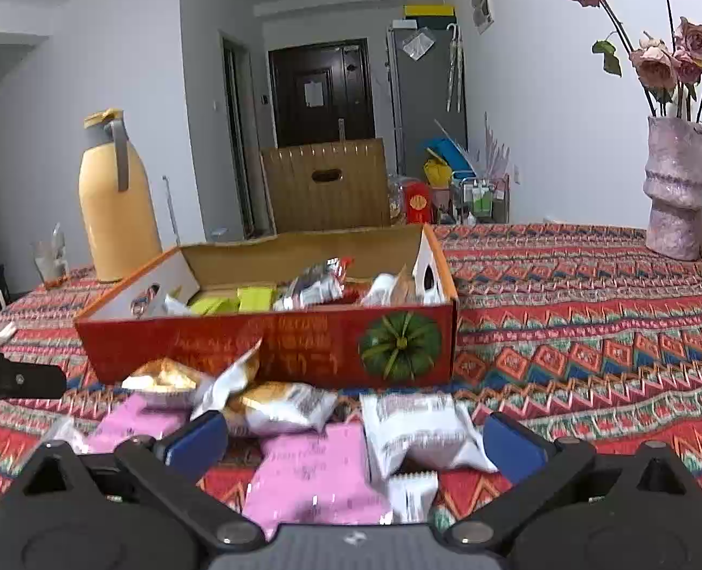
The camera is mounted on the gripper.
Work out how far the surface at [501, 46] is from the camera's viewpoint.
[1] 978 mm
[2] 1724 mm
2
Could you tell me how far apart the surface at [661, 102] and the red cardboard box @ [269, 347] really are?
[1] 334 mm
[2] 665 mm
2
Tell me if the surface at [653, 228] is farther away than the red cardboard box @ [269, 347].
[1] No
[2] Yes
2
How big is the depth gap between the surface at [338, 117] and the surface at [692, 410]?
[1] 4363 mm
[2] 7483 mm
1
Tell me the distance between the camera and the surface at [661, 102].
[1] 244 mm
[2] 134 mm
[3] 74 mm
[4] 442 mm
4
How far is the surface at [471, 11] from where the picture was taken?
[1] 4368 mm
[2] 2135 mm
2
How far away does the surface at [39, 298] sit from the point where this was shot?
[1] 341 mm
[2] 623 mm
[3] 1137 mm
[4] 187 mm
2
